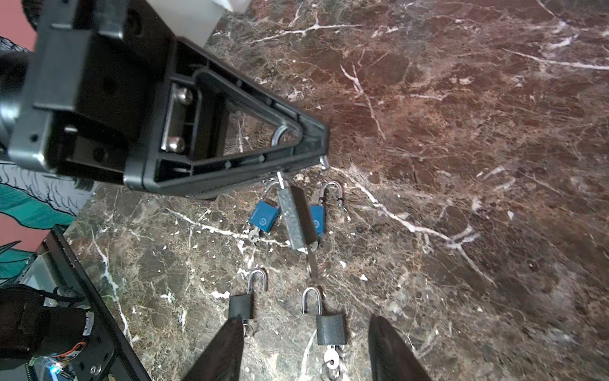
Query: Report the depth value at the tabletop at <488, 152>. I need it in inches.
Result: 11.3 inches.
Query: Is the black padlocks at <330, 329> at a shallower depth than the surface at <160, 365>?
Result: Yes.
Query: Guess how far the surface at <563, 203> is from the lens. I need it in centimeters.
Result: 24.2 centimeters.
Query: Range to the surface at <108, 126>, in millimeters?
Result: 91 millimeters.
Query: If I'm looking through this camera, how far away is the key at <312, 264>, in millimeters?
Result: 310 millimeters.
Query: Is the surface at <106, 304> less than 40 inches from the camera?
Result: Yes.
